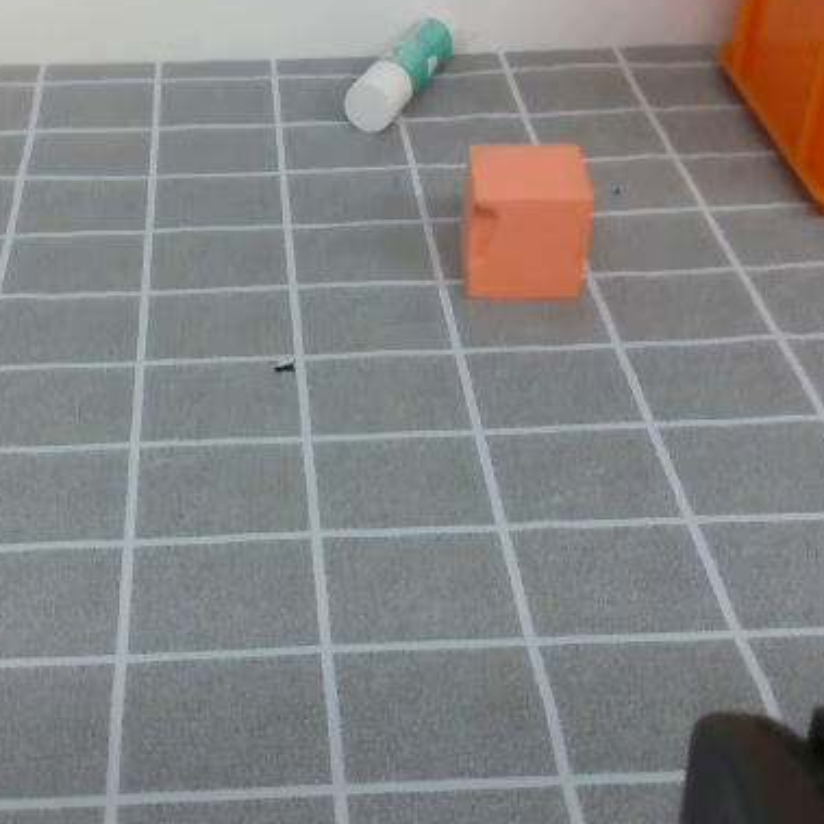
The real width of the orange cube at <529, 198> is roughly four centimetres.
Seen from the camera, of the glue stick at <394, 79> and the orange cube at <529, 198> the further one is the glue stick.
